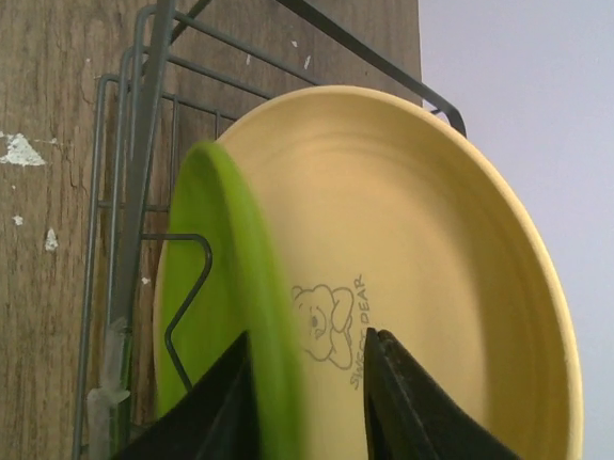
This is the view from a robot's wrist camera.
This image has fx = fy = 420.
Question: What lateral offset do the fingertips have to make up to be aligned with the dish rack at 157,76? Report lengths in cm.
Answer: 4.8 centimeters left

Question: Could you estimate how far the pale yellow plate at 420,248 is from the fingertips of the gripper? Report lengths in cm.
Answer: Approx. 7.1 centimeters

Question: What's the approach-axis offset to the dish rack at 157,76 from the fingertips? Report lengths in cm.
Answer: Approx. 5.6 centimeters

